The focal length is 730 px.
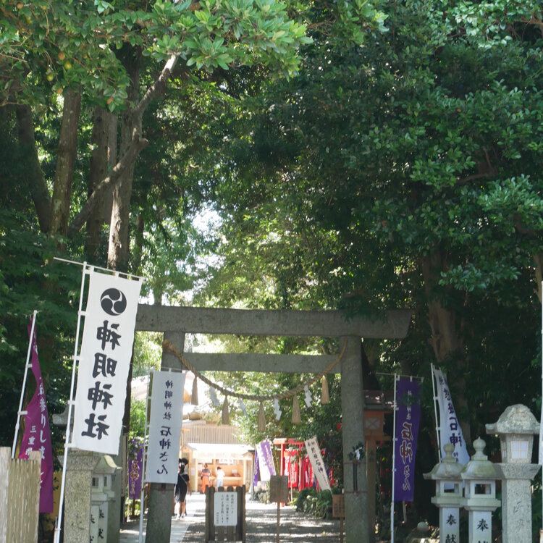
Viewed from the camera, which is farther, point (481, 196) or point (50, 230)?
point (50, 230)

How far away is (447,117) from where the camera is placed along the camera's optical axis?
8.39 meters

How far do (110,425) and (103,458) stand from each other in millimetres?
2350

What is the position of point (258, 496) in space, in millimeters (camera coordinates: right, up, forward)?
(-589, -9891, 32156)

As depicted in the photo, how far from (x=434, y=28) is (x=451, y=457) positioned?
5266 millimetres

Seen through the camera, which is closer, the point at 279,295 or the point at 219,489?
the point at 219,489

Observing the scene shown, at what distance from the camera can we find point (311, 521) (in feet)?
63.6

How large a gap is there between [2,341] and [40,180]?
11.6 feet

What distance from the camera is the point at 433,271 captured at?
1133 cm

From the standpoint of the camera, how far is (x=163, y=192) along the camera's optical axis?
14781 mm

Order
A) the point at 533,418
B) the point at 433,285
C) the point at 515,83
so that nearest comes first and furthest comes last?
1. the point at 533,418
2. the point at 515,83
3. the point at 433,285

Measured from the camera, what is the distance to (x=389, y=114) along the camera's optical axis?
29.1 feet

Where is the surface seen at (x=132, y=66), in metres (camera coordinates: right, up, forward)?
(-2.22, 3.26, 11.64)

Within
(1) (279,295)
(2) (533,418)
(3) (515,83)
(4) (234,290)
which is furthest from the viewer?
(4) (234,290)

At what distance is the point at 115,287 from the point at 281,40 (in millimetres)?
3089

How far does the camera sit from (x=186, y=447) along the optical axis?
115 feet

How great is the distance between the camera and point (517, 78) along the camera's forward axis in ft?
28.2

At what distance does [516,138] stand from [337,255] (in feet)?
17.2

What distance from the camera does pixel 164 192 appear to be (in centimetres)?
1478

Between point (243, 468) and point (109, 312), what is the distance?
32.9 metres

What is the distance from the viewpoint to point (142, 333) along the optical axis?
2327 centimetres

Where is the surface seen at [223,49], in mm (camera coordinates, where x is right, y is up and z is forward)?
(-416, 1918, 6316)

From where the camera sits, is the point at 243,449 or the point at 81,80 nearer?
the point at 81,80
